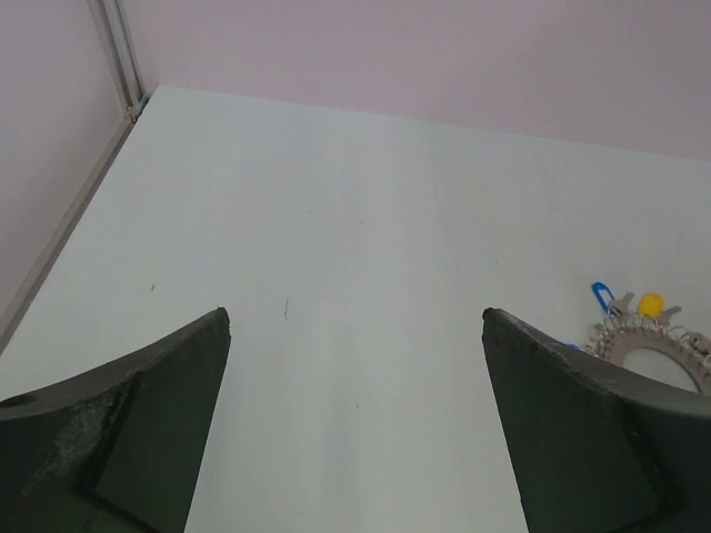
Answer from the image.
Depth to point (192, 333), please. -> 12.1cm
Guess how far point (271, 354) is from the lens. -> 40.1cm
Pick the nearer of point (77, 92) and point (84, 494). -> point (84, 494)
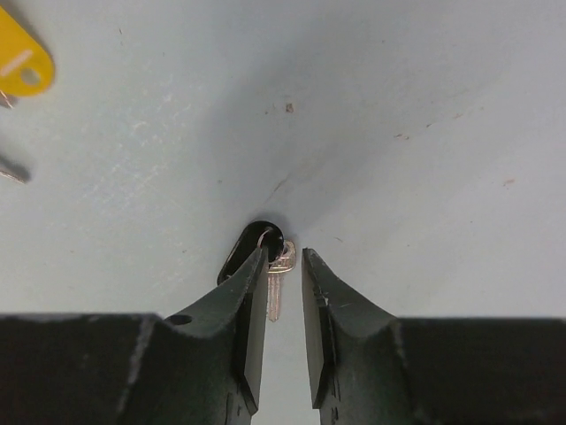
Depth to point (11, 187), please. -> 14.9cm
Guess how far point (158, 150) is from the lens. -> 15.4cm
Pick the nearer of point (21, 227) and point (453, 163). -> point (21, 227)
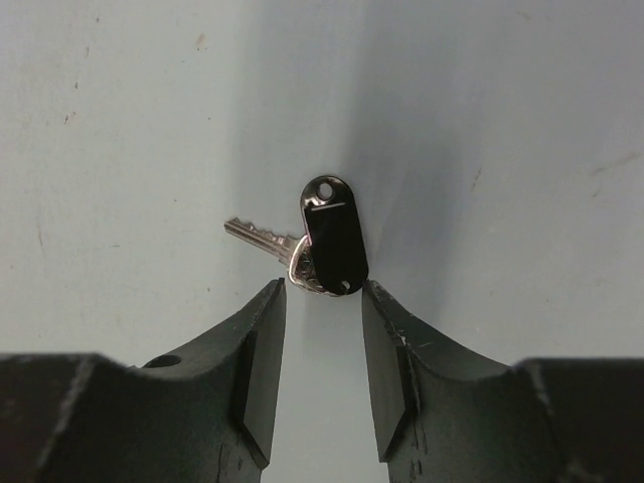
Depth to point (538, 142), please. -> 13.6cm
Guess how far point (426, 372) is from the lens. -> 6.5cm
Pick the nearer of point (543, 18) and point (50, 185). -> point (543, 18)
